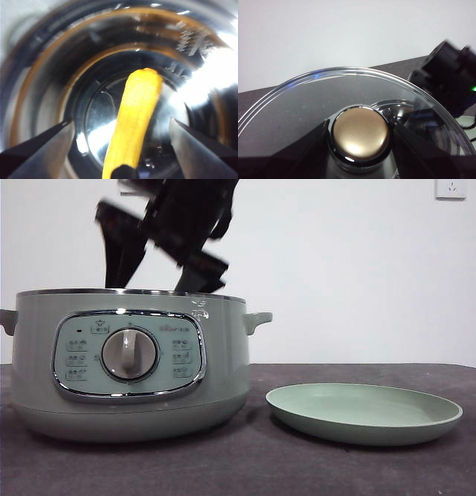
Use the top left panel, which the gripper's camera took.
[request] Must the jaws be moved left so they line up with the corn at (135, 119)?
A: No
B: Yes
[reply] A
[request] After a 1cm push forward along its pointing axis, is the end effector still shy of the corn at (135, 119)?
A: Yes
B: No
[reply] A
